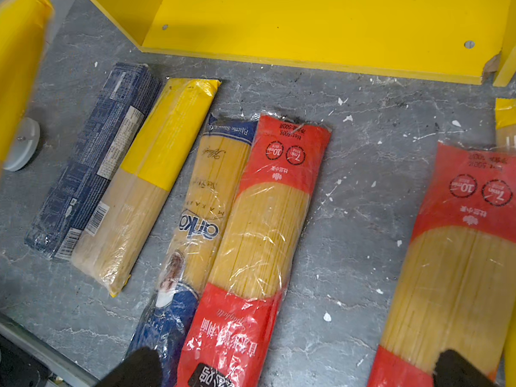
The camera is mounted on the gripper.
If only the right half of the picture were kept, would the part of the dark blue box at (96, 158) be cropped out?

Yes.

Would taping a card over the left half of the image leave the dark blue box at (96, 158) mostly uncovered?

No.

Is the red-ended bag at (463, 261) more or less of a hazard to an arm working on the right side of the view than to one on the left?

More.

